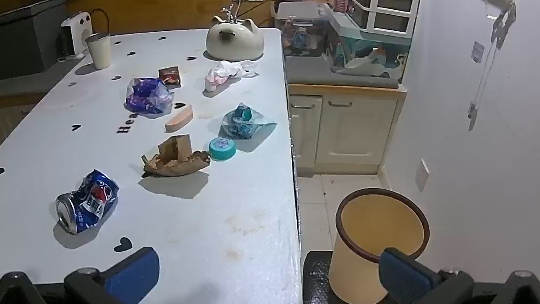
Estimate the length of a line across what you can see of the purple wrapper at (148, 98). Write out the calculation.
True size ~ 9.0 cm
Opposite edges: (146, 117), (152, 77)
Size in the image = sqrt((152 - 146)**2 + (117 - 77)**2) = 40 px
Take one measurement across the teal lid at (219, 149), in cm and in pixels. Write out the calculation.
True size ~ 5.1 cm
Opposite edges: (208, 149), (236, 149)
Size in the image = 236 - 208 = 28 px
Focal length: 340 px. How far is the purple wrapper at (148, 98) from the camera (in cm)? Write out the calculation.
Distance from the camera = focal length * true size / size in the image = 340 * 9.0 / 40 = 76.5 cm
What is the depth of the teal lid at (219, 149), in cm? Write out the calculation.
Distance from the camera = focal length * true size / size in the image = 340 * 5.1 / 28 = 61.9 cm
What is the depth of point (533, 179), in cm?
59.2
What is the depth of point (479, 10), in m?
0.75
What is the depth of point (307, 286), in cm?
96.3
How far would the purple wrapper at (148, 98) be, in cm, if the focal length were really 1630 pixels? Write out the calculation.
Distance from the camera = focal length * true size / size in the image = 1630 * 9.0 / 40 = 366.8 cm
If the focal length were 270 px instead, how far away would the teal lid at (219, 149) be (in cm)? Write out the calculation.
Distance from the camera = focal length * true size / size in the image = 270 * 5.1 / 28 = 49.2 cm
